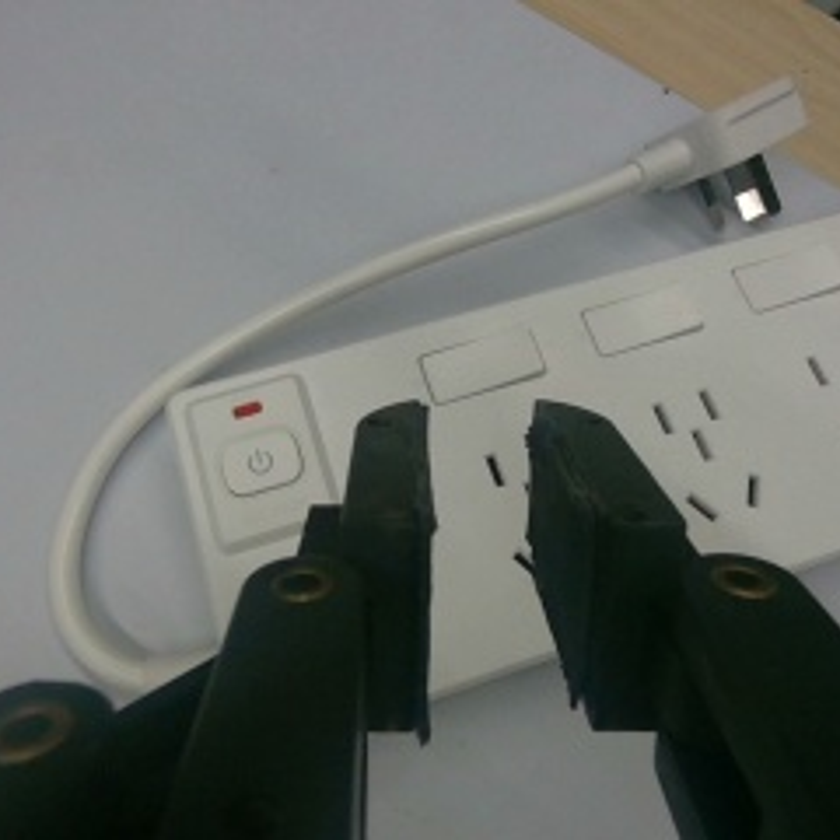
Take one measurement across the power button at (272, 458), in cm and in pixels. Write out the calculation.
Physical size: about 1.8 cm
Edges: (225, 472), (299, 451)
Apparent size = sqrt((299 - 225)^2 + (472 - 451)^2) = 77 px
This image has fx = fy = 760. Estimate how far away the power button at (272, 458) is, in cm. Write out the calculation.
Depth = focal length * physical size / apparent size = 760 * 1.8 / 77 = 17.8 cm
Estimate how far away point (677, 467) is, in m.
0.181
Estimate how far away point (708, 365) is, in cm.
19.1
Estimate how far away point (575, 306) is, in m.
0.196
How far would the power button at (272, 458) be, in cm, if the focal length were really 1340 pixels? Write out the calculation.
Depth = focal length * physical size / apparent size = 1340 * 1.8 / 77 = 31.3 cm
